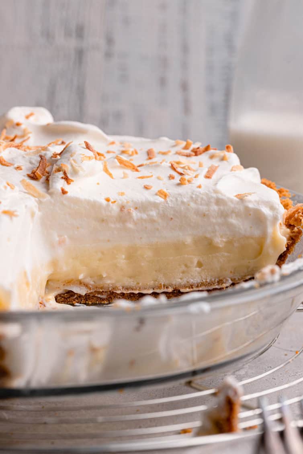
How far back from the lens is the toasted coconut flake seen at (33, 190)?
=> 13.5 inches
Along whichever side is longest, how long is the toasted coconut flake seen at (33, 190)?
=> 0.5 inches
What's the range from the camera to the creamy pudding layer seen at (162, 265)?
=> 14.1 inches
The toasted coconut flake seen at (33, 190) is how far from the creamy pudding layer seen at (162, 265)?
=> 2.5 inches
